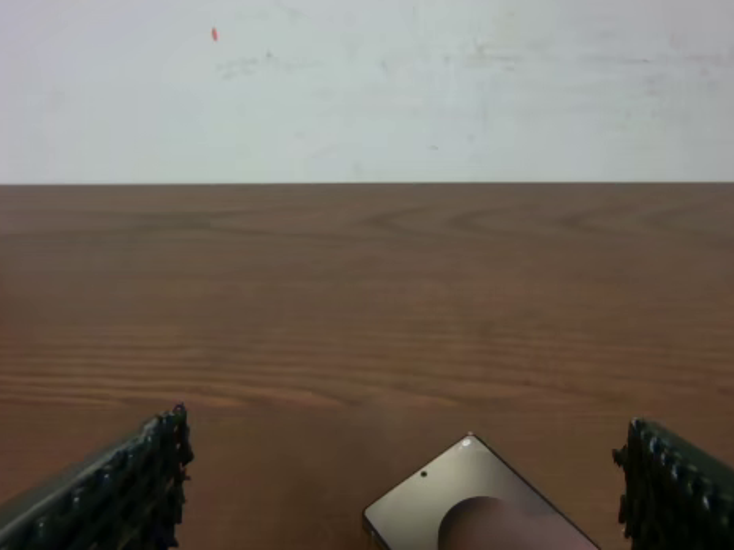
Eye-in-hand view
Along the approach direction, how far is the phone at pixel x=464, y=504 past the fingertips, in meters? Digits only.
0.105
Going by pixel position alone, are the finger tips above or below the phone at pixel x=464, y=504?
above
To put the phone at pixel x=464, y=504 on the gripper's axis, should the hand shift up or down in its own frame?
down
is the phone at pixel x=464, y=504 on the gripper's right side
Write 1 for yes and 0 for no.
1
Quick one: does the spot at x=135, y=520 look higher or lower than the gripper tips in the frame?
lower
